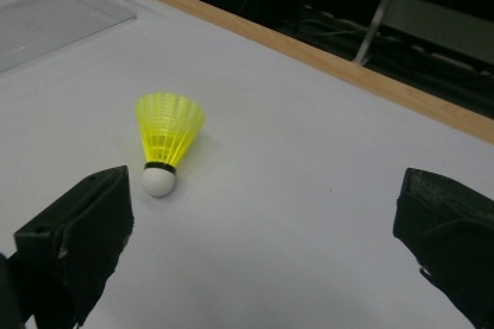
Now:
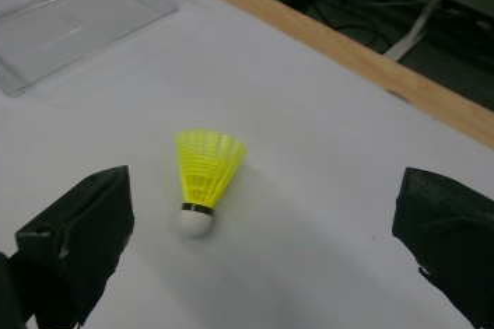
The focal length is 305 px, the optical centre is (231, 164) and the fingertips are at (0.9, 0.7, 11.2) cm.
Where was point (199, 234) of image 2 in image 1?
[163, 191]
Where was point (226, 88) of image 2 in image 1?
[184, 76]
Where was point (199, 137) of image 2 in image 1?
[157, 100]
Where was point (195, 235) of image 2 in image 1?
[159, 192]
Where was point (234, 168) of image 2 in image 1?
[193, 131]
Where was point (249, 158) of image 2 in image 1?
[208, 130]
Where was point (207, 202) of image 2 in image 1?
[169, 160]
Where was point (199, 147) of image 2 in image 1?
[157, 109]
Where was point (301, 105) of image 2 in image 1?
[256, 88]
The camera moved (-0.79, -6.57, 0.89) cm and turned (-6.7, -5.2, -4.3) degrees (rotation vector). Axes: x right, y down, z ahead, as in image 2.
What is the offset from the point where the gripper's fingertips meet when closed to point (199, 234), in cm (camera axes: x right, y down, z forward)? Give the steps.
In image 1: (163, 191)
Lens distortion: small
With the camera's turn undone = (163, 191) rotated by (6.7, 5.2, 4.3) degrees = (191, 151)
Shift in y = 151 - 234 = -83 px
Pixels from centre = 151 - 164 = -13 px
Depth = (focal length * move down - pixels from centre * move ahead) / shift = (305 * (-6.57) - (-13) * 0.89) / (-83) = (-2003.85 - (-11.57)) / (-83) = -1992.28 / (-83) = 24.0 cm
Right of the camera = (x - centre x) * depth / focal length = (199 - 231) * 24.0 / 305 = -2.5 cm
Down from the camera = (y - centre y) * depth / focal length = (234 - 164) * 24.0 / 305 = 5.5 cm
From the fingertips = (right, down, depth) - fingertips = (-2.5, 5.5, 24.0) - (0.9, 0.7, 11.2) = (-3.4, 4.8, 12.8) cm
Between the fingers? no
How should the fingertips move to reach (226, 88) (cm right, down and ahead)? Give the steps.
In image 1: (184, 76)
Lens distortion: small
With the camera's turn undone = (184, 76) rotated by (6.7, 5.2, 4.3) degrees = (219, 34)
Shift in y = 34 - 88 = -54 px
Pixels from centre = 34 - 164 = -130 px
Depth = (focal length * move down - pixels from centre * move ahead) / shift = (305 * (-6.57) - (-130) * 0.89) / (-54) = (-2003.85 - (-115.7)) / (-54) = -1888.15 / (-54) = 35.0 cm
Right of the camera = (x - centre x) * depth / focal length = (226 - 231) * 35.0 / 305 = -0.6 cm
Down from the camera = (y - centre y) * depth / focal length = (88 - 164) * 35.0 / 305 = -8.7 cm
From the fingertips = (right, down, depth) - fingertips = (-0.6, -8.7, 35.0) - (0.9, 0.7, 11.2) = (-1.5, -9.4, 23.8) cm
Between the fingers? no
